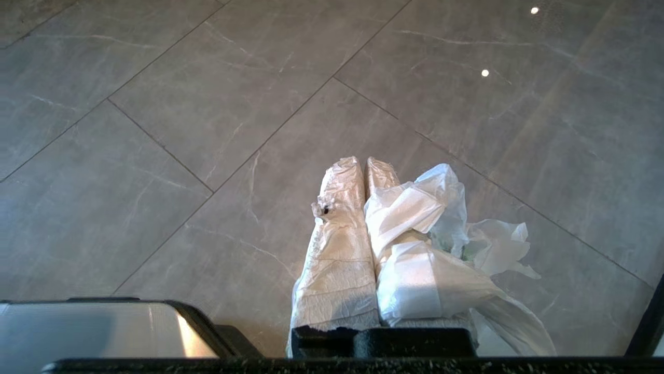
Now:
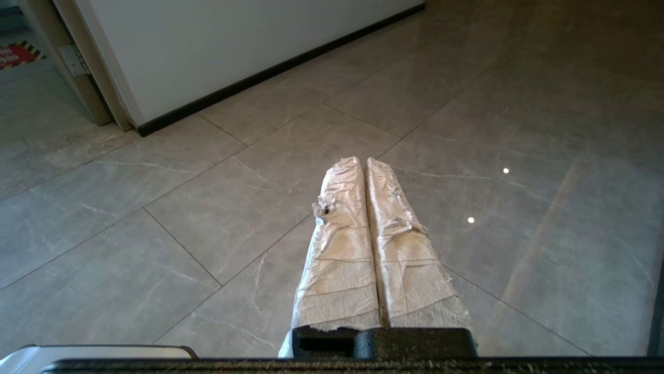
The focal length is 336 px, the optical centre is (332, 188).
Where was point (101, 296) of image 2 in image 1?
[84, 208]
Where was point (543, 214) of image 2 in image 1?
[591, 94]
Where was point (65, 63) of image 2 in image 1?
out of view
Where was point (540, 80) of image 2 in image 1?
out of view
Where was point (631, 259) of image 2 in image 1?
out of view
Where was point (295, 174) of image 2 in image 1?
[286, 46]
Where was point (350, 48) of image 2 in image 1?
out of view
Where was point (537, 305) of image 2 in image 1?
[563, 207]
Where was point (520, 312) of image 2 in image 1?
[543, 216]
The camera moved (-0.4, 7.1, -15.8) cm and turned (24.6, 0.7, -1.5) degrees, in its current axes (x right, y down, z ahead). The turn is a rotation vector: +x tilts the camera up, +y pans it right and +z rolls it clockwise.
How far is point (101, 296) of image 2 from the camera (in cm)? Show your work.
In image 1: (84, 208)
Lens distortion: small
With the camera's turn undone = (84, 208) rotated by (-24.6, -0.7, 1.5) degrees = (43, 360)
Shift in y = 360 − 296 = 64 px
Pixels from centre = 360 − 188 = 172 px
Depth = (focal length × move down − pixels from centre × move ahead) ÷ shift = (336 × 7.1 − 172 × (-15.8)) ÷ 64 = (2385.6 − (-2717.6)) ÷ 64 = 5103.2 ÷ 64 = 79.7 cm
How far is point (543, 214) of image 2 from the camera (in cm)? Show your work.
In image 1: (591, 94)
Lens distortion: small
With the camera's turn undone = (591, 94) rotated by (-24.6, -0.7, 1.5) degrees = (580, 248)
Shift in x = 580 − 543 = 37 px
Pixels from centre = 580 − 332 = 248 px
Depth = (focal length × move right − pixels from centre × move ahead) ÷ shift = (336 × (-0.4) − 248 × (-15.8)) ÷ 37 = (-134.4 − (-3918.4)) ÷ 37 = 3784 ÷ 37 = 102.3 cm
